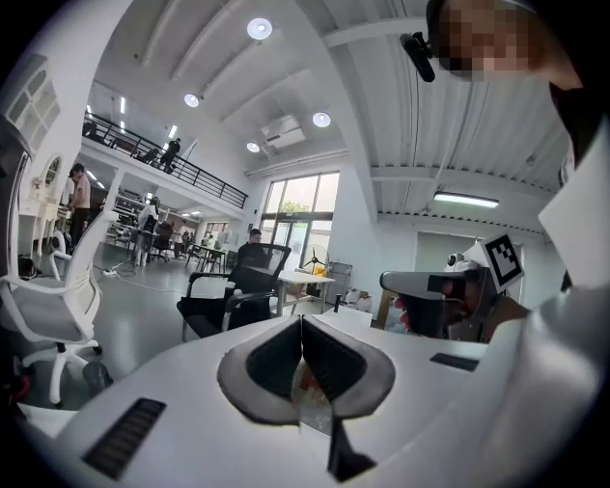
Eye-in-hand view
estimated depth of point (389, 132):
1.36 meters.
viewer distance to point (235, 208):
5.78 meters.
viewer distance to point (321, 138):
4.69 meters.
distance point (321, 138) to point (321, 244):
3.94 meters.
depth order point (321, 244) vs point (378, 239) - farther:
Point (321, 244).
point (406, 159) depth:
1.70 meters.
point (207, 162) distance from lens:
4.56 meters.
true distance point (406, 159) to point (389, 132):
0.58 meters.
